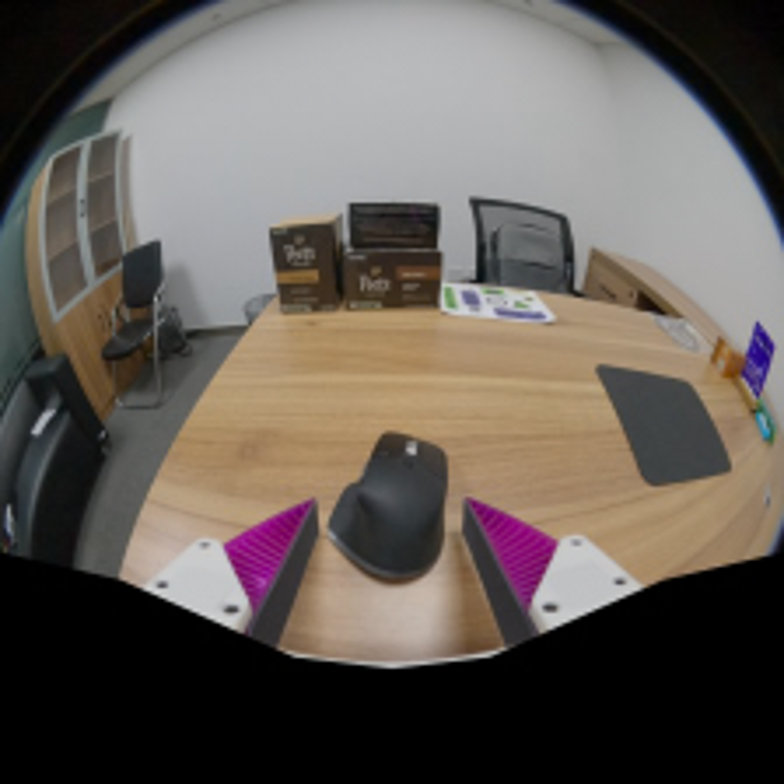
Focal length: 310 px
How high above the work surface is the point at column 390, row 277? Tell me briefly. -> It's 5.6 centimetres up.
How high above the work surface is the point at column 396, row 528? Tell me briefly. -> It's 3.7 centimetres up.
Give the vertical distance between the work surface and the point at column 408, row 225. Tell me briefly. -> It's 13.5 centimetres up.
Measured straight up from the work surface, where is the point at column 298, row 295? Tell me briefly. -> Its height is 3.3 centimetres.
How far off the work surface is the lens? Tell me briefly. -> It's 21.4 centimetres up.
